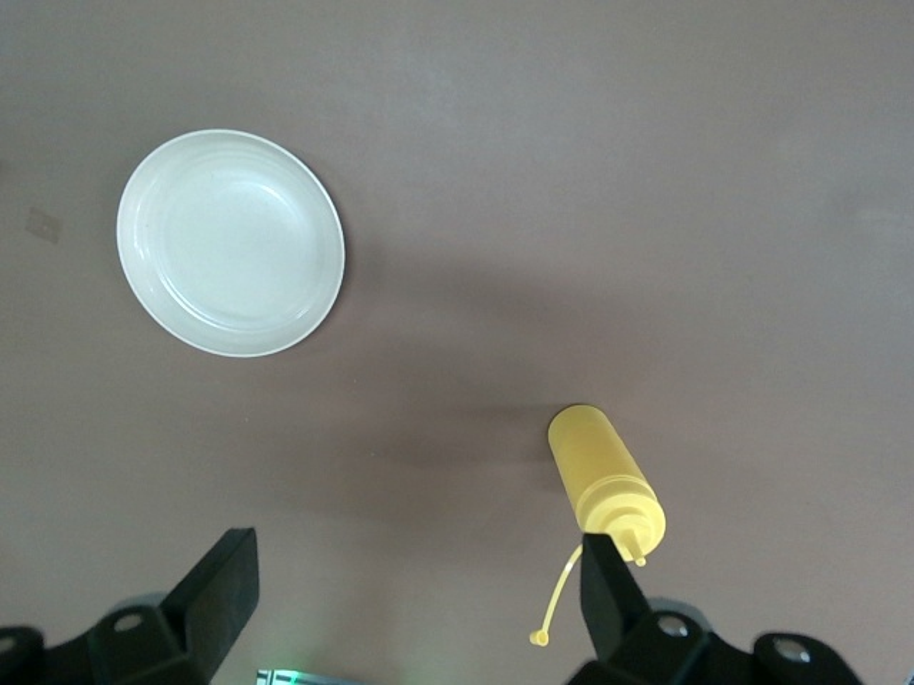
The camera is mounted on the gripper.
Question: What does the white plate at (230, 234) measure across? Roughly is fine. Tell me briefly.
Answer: It's about 8 in across.

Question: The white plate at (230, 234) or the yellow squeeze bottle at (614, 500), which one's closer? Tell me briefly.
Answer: The yellow squeeze bottle sits closer.

